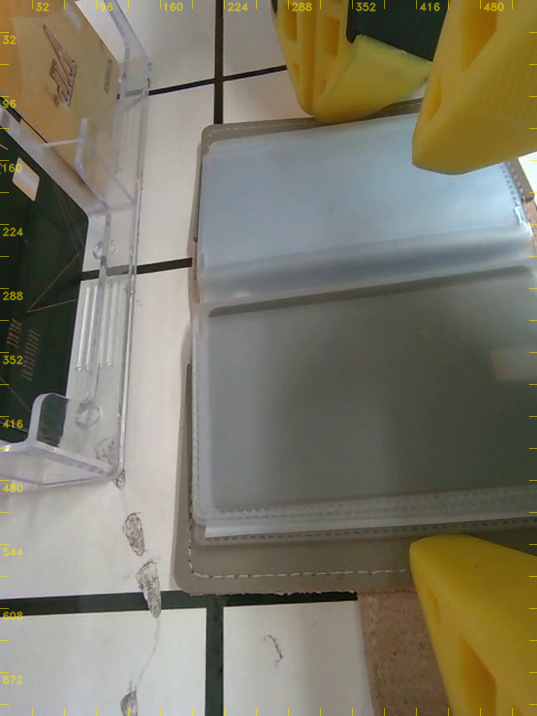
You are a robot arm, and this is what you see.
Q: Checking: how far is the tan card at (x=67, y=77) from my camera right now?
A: 162 millimeters
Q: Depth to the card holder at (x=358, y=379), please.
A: 111 millimeters
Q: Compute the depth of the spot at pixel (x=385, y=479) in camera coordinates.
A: 103 millimeters
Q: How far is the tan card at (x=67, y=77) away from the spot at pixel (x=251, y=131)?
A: 71 millimeters
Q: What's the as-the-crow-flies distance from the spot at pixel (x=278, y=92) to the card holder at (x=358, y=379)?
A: 136 millimeters
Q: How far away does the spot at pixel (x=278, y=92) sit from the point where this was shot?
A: 181 millimeters
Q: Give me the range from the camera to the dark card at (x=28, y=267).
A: 125 millimeters
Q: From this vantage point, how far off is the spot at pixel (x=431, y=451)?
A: 103 millimeters
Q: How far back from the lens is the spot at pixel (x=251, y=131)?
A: 165 millimeters
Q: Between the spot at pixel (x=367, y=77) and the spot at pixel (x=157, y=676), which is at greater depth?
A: the spot at pixel (x=367, y=77)
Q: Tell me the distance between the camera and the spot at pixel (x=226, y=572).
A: 103 millimeters
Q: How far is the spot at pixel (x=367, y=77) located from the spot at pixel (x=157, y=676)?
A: 172 millimeters
